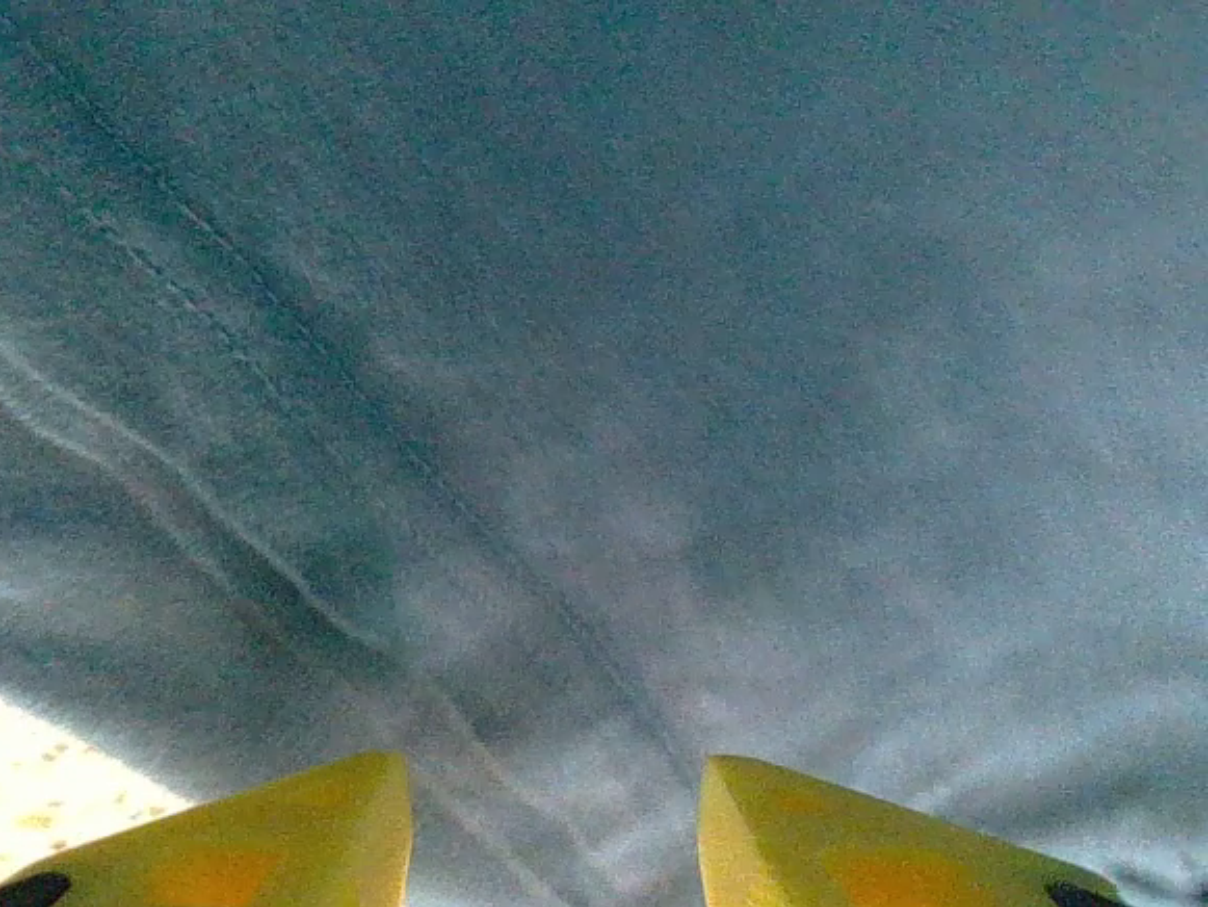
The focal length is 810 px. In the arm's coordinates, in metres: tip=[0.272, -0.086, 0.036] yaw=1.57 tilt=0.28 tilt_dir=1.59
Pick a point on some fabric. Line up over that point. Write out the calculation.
Fabric: pixel (554, 400)
Spot straight below the gripper: (506, 666)
Offset right in the image ≈ 0.007 m
Offset up in the image ≈ 0.039 m
Image right, in the arm's axes = (cos(yaw), sin(yaw)) = (cos(1.57), sin(1.57)) = (0.001, 1.000)
Image up, in the arm's axes = (-sin(yaw), cos(yaw)) = (-1.000, 0.001)
Move = offset right * image right + offset up * image up = 0.007 * (0.001, 1.000) + 0.039 * (-1.000, 0.001) = (-0.039, 0.007) m
Goal = tip + move = (0.272, -0.086) + (-0.039, 0.007) = (0.233, -0.079) m
Distance to move = sqrt((-0.039)^2 + 0.007^2) = 0.040 m
Lined up before the move (within 0.02 m)? 0.040 >= 0.02, so no
